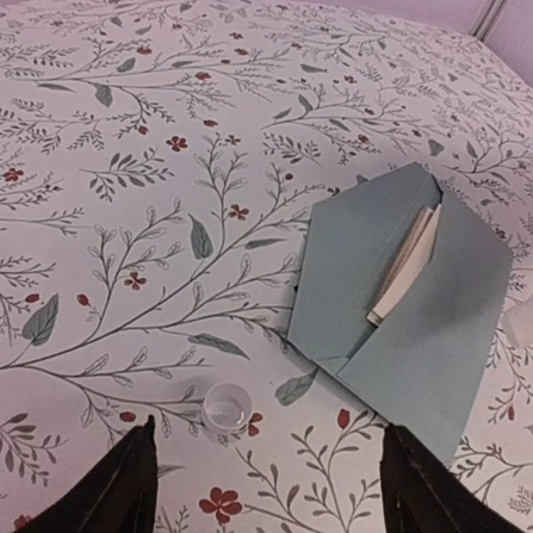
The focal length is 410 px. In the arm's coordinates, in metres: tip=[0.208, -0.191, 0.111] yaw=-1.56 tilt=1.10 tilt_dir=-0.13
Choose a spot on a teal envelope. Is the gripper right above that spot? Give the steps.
Teal envelope: at (413, 366)
Going straight down, the gripper lands at: (212, 471)
Offset right in the image ≈ 0.116 m
Offset up in the image ≈ 0.060 m
Image right, in the arm's axes = (cos(yaw), sin(yaw)) = (cos(-1.56), sin(-1.56)) = (0.011, -1.000)
Image up, in the arm's axes = (-sin(yaw), cos(yaw)) = (1.000, 0.011)
Move = offset right × image right + offset up × image up = 0.116 × (0.011, -1.000) + 0.060 × (1.000, 0.011) = (0.061, -0.115) m
Goal = tip + move = (0.208, -0.191) + (0.061, -0.115) = (0.269, -0.306) m
Length of the move = √(0.061² + (-0.115)²) = 0.130 m
Lined up (within 0.02 m)? 0.130 ≥ 0.02, so no
